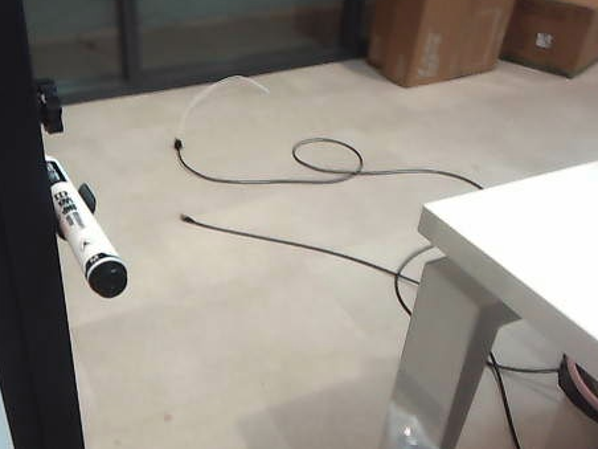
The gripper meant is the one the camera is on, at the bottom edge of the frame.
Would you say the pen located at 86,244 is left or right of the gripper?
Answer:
left
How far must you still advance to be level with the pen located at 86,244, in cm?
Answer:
roughly 13.2 cm
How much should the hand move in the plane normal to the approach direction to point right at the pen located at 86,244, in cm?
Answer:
left by 4.4 cm, down by 5.3 cm
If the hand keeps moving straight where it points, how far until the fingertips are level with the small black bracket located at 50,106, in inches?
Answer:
roughly 6.5 in
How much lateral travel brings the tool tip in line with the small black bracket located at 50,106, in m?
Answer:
left by 0.060 m
